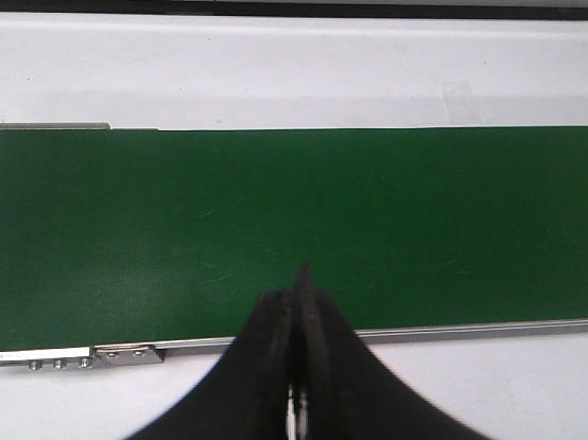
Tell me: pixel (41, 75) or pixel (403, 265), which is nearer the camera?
pixel (403, 265)
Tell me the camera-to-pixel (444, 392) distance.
around 39.2 cm
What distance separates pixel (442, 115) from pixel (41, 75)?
around 35.8 cm
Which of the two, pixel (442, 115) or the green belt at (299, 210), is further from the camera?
pixel (442, 115)
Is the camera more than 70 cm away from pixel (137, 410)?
no
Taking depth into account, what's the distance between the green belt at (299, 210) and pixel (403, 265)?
around 8.0 cm
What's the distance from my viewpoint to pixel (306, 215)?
around 36.0 cm
